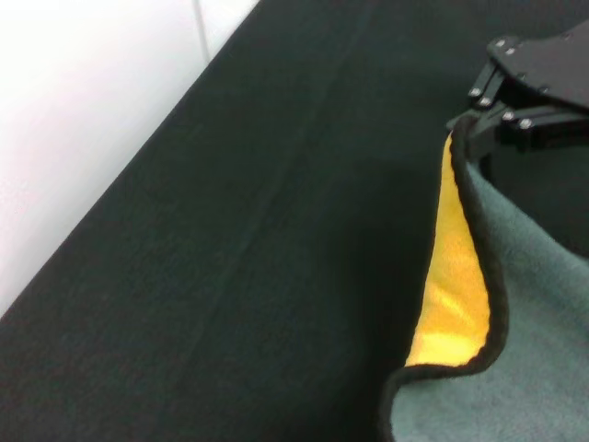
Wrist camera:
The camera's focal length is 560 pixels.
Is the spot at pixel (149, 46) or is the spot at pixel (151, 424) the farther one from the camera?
The spot at pixel (149, 46)
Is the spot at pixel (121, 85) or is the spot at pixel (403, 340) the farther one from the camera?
The spot at pixel (121, 85)
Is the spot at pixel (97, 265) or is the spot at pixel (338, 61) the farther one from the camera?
The spot at pixel (338, 61)
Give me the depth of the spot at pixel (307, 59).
514 mm
